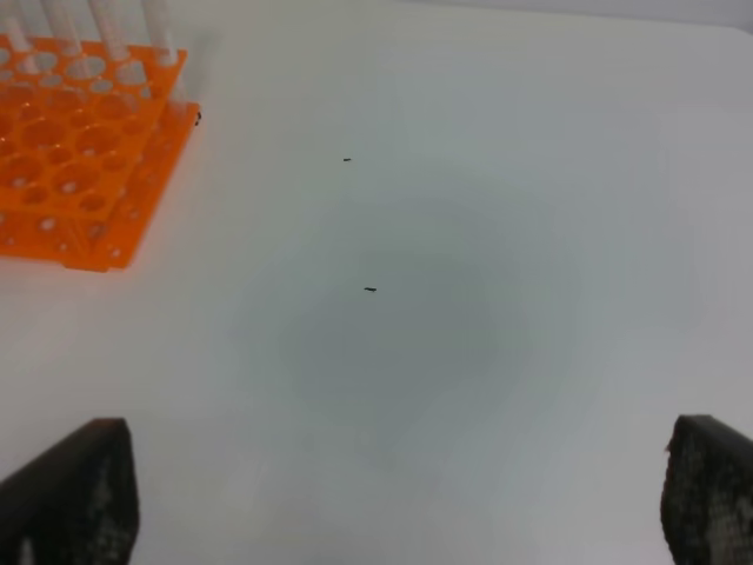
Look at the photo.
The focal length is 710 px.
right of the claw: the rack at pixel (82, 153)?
Nope
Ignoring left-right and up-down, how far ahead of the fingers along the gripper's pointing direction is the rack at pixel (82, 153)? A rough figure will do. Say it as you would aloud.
Thirty-seven centimetres
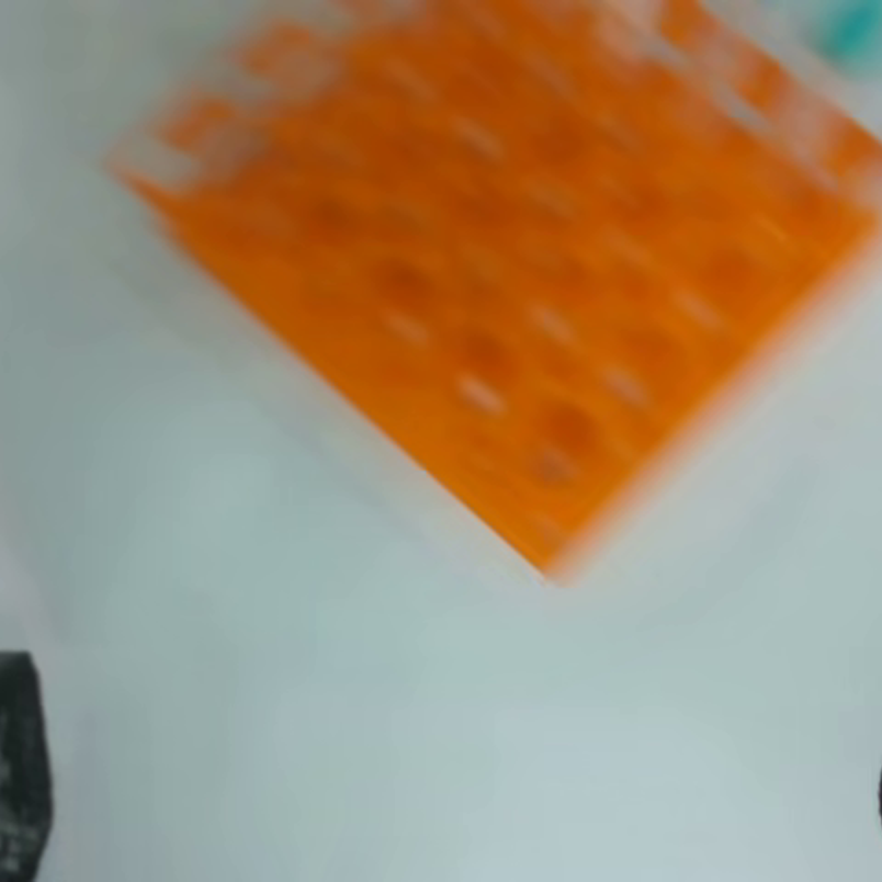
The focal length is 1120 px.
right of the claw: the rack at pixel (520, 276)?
Yep
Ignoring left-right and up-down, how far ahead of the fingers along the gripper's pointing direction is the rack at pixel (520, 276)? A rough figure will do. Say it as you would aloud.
Twenty-four centimetres
